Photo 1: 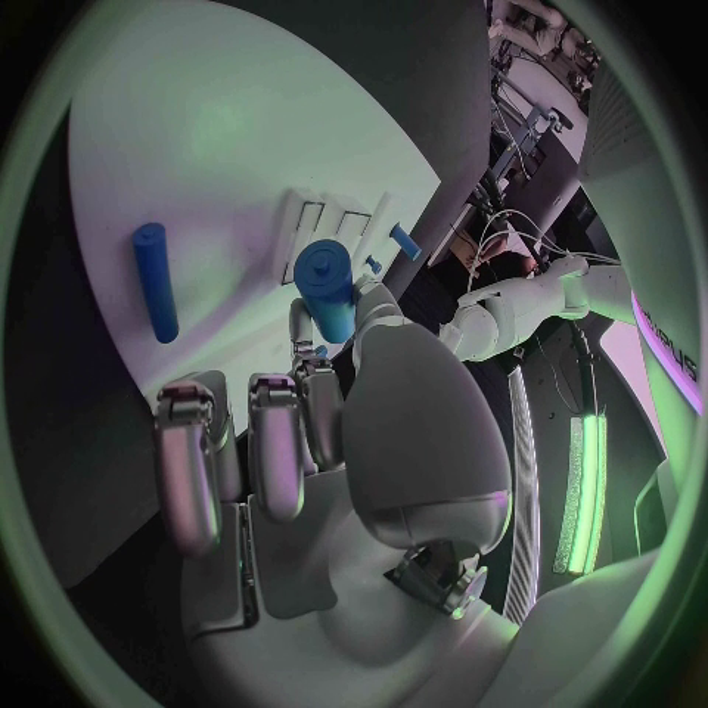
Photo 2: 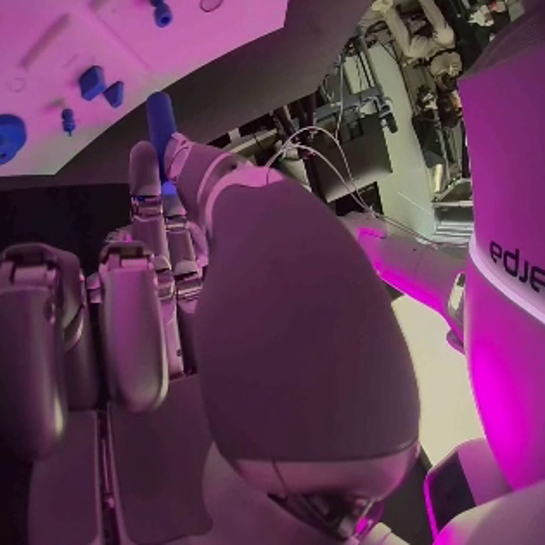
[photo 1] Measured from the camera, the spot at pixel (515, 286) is 30.7 centimetres away.
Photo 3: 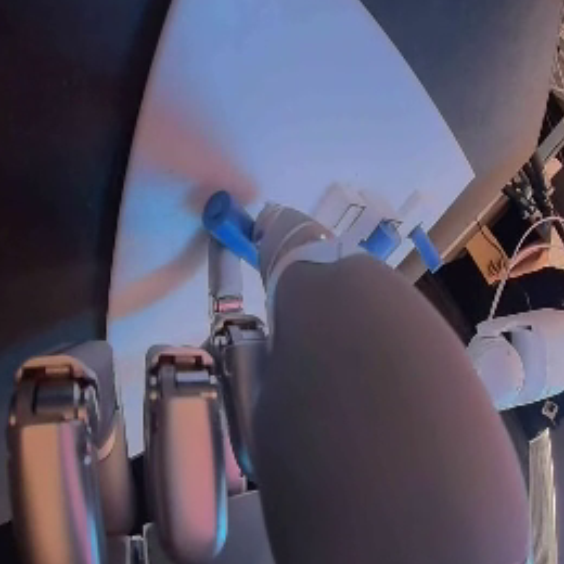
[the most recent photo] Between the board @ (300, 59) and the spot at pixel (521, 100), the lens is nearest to the board @ (300, 59).
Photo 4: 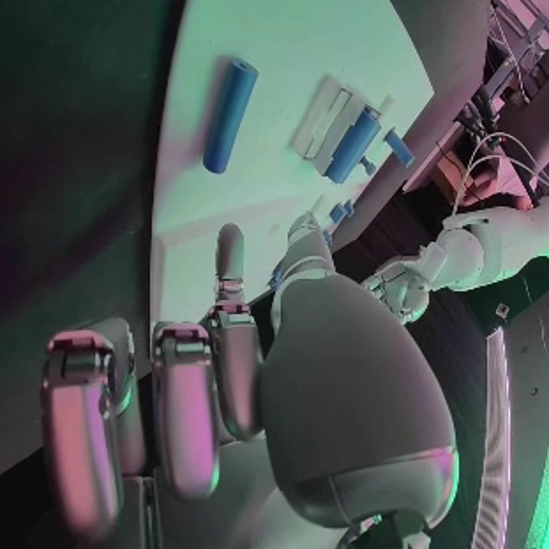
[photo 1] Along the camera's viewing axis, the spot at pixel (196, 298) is 9.7 centimetres out.
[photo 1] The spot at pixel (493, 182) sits 49.5 centimetres from the camera.
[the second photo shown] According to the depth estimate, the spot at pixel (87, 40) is 9.9 centimetres from the camera.
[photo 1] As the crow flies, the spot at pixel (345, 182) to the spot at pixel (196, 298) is 12.2 centimetres.
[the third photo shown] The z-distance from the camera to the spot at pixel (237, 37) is 7.5 centimetres.
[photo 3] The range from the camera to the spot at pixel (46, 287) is 9.4 centimetres.
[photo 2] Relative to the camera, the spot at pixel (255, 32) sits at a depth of 21.6 centimetres.
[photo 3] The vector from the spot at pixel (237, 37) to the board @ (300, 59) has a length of 2.6 centimetres.
